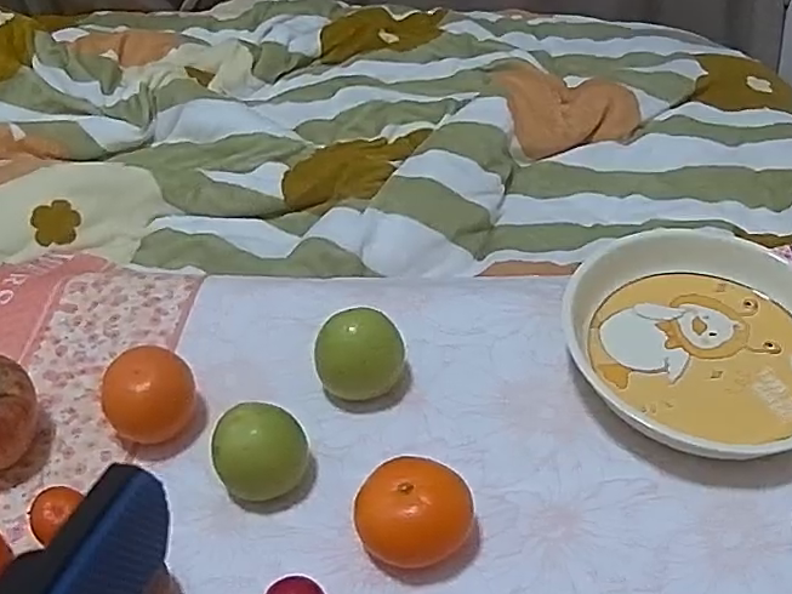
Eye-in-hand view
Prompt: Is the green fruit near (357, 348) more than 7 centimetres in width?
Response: No

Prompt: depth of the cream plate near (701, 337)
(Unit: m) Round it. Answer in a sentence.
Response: The cream plate near (701, 337) has a depth from the camera of 0.49 metres.

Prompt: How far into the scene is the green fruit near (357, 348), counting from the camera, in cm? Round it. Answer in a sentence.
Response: The distance from the camera to the green fruit near (357, 348) is 42 centimetres.

